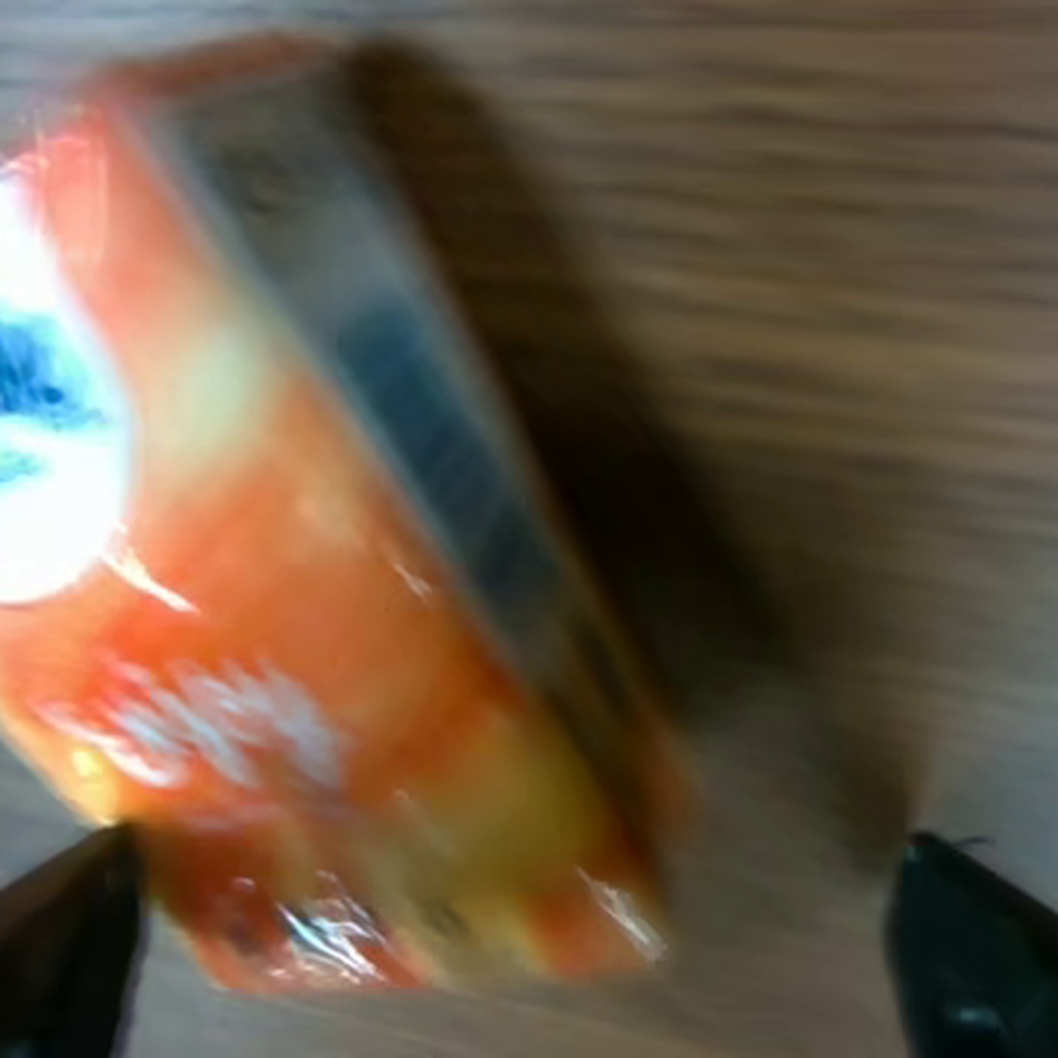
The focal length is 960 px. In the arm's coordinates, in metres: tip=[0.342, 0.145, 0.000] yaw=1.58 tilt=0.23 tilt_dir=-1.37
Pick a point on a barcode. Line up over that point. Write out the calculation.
Barcode: pixel (392, 371)
Going straight down, the gripper lands at: (515, 877)
Gap right in the image ≈ -0.008 m
Gap up in the image ≈ 0.054 m
Image right, in the arm's axes = (cos(yaw), sin(yaw)) = (cos(1.58), sin(1.58)) = (-0.009, 1.000)
Image up, in the arm's axes = (-sin(yaw), cos(yaw)) = (-1.000, -0.009)
Move = gap right × image right + gap up × image up = -0.008 × (-0.009, 1.000) + 0.054 × (-1.000, -0.009) = (-0.054, -0.008) m
New position = tip + move = (0.342, 0.145) + (-0.054, -0.008) = (0.288, 0.137) m
Length of the move = √((-0.054)² + (-0.008)²) = 0.055 m
Lined up before the move (within 0.02 m)? 0.055 ≥ 0.02, so no
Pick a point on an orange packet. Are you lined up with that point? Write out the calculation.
Orange packet: pixel (124, 424)
Going straight down, the gripper lands at: (515, 877)
Gap right in the image ≈ -0.024 m
Gap up in the image ≈ 0.052 m
Image right, in the arm's axes = (cos(yaw), sin(yaw)) = (cos(1.58), sin(1.58)) = (-0.009, 1.000)
Image up, in the arm's axes = (-sin(yaw), cos(yaw)) = (-1.000, -0.009)
Move = gap right × image right + gap up × image up = -0.024 × (-0.009, 1.000) + 0.052 × (-1.000, -0.009) = (-0.052, -0.024) m
New position = tip + move = (0.342, 0.145) + (-0.052, -0.024) = (0.290, 0.121) m
Length of the move = √((-0.052)² + (-0.024)²) = 0.057 m
Lined up (within 0.02 m)? 0.057 ≥ 0.02, so no
